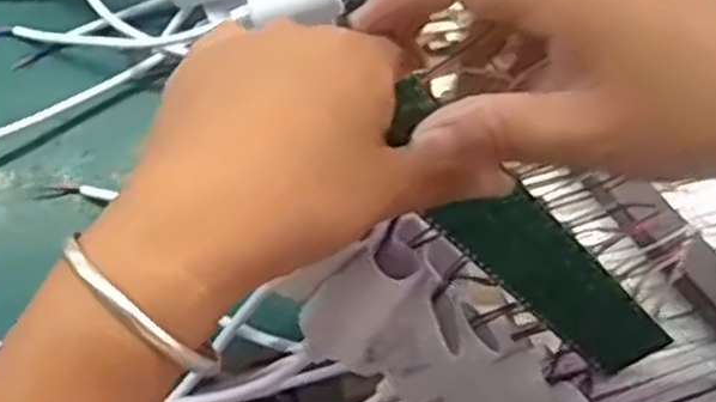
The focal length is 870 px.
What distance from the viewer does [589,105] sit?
0.822ft

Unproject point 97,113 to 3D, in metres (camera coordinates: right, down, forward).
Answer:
(-0.138, -0.046, 0.447)

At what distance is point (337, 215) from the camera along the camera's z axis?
0.254 metres

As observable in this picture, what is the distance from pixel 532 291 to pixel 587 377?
0.233 feet

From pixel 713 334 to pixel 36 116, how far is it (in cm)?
35.0

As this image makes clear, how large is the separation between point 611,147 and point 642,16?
0.124 ft

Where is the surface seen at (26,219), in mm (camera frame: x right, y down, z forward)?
(-169, 9, 428)

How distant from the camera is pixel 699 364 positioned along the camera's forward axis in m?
0.415

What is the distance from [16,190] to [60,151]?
0.099ft

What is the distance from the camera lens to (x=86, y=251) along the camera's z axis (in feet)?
0.784

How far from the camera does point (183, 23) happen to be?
0.457 meters

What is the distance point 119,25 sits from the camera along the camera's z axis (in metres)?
0.448

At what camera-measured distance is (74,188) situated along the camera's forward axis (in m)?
0.432

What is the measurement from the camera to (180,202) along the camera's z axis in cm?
23.8

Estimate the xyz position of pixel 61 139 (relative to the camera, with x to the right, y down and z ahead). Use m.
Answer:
(-0.155, -0.032, 0.442)

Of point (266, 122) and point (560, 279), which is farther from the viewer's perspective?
point (560, 279)

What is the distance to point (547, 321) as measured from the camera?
0.371 meters

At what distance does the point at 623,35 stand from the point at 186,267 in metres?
0.137

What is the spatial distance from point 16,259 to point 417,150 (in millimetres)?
254
